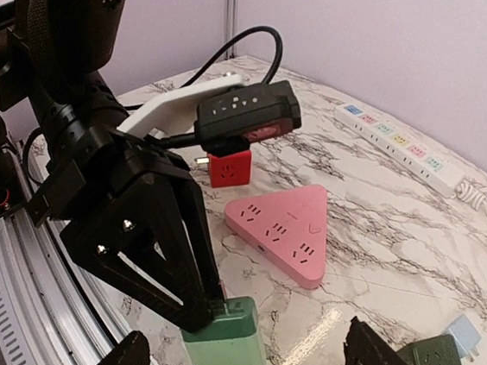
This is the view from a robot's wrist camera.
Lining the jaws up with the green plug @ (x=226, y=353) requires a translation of 0.8cm to the left and 5.0cm down.
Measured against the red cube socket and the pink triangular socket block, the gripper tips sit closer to the pink triangular socket block.
